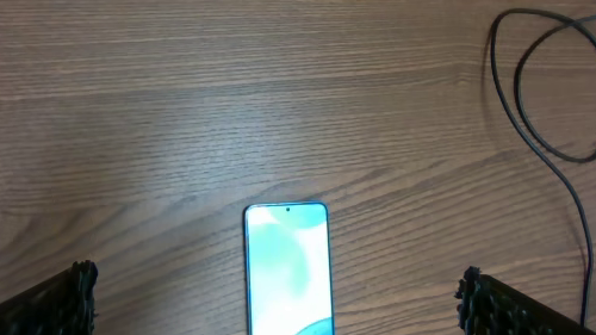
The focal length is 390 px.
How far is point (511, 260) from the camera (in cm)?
41.4
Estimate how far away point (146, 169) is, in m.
0.315
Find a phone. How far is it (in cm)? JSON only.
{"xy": [292, 330], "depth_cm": 32.8}
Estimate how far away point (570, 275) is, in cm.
43.5
